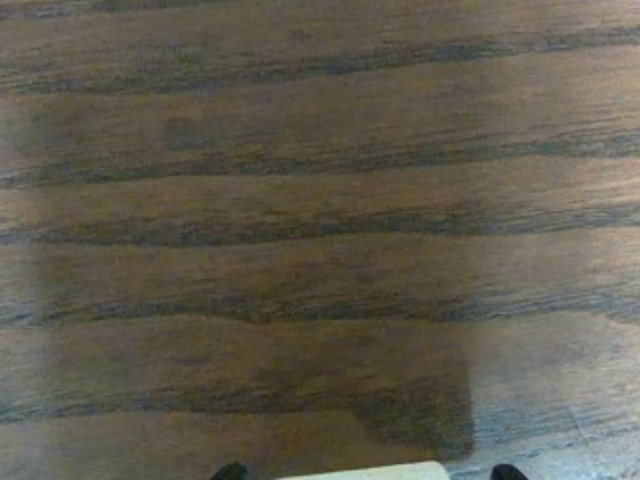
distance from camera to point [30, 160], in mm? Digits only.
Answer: 97
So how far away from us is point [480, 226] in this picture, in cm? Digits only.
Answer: 9.9
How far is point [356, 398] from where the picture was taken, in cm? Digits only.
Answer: 10.1
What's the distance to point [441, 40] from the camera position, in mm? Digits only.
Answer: 97
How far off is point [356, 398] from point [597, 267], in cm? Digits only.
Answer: 4.4
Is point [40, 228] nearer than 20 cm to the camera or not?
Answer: yes
